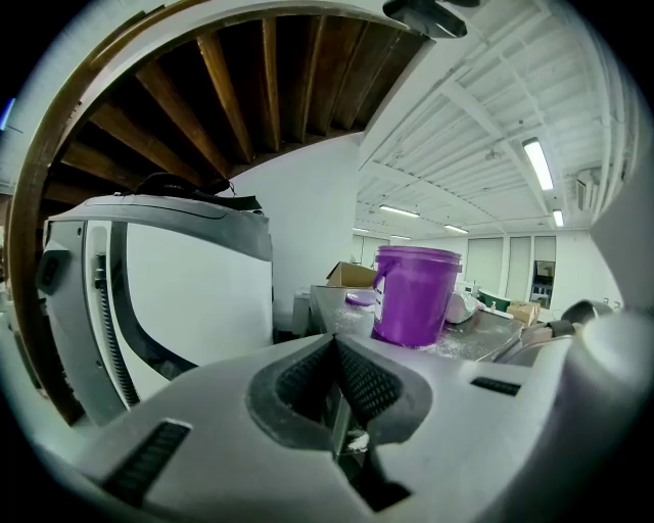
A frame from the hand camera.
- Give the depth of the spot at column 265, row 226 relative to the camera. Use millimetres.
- That's 378 millimeters.
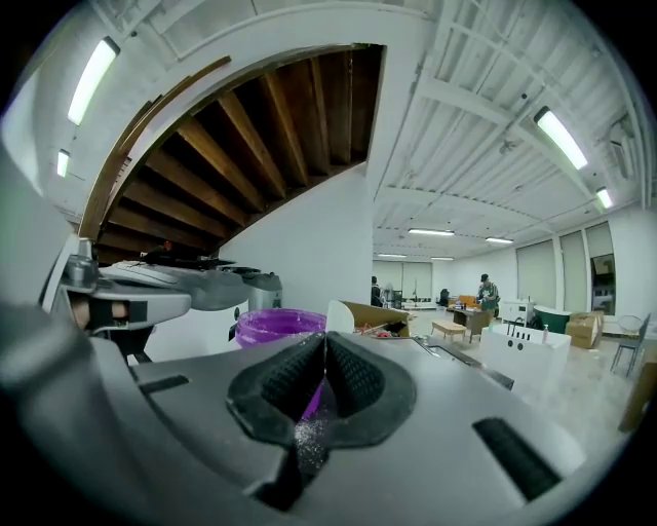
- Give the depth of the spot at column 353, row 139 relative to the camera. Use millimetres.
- That's 1402 millimeters.
